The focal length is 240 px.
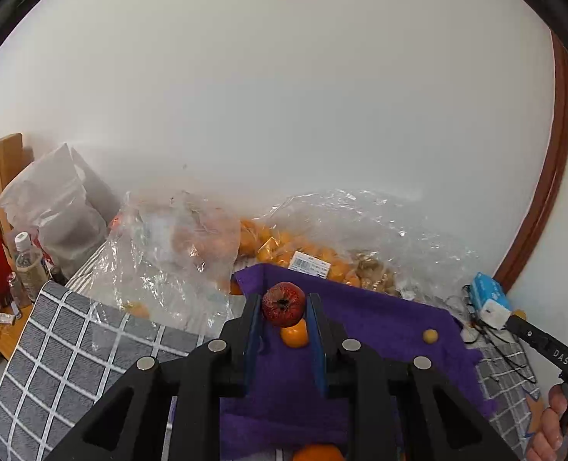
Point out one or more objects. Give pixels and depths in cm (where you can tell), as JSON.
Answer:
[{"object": "bottle", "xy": [27, 258]}, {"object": "small yellow-brown fruit", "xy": [430, 335], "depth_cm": 27.9}, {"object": "dark red fruit", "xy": [284, 304], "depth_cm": 10.7}, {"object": "small orange", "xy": [295, 334], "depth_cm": 22.9}, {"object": "purple towel", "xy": [383, 327], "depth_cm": 29.8}]

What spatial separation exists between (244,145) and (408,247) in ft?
1.11

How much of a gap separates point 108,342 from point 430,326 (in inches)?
17.19

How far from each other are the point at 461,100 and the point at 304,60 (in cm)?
31.8

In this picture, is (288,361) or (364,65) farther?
(364,65)

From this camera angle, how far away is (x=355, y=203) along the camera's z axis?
1.099 feet

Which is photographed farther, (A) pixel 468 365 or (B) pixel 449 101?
(B) pixel 449 101

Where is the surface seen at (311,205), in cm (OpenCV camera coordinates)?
(4.2, -3.9, 36.1)

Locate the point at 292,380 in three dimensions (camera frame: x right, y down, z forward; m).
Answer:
(0.008, 0.150, 0.202)

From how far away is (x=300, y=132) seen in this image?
36.8cm

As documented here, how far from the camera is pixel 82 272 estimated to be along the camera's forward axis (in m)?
0.23

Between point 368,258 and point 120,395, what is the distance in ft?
1.29

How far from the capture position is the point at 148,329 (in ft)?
0.65

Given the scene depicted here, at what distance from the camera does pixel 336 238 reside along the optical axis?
0.39 metres

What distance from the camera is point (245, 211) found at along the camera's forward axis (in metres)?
0.42

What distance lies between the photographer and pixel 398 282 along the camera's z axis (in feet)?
1.14

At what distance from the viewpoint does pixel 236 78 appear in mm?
326

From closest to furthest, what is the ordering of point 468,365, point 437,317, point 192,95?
1. point 468,365
2. point 437,317
3. point 192,95
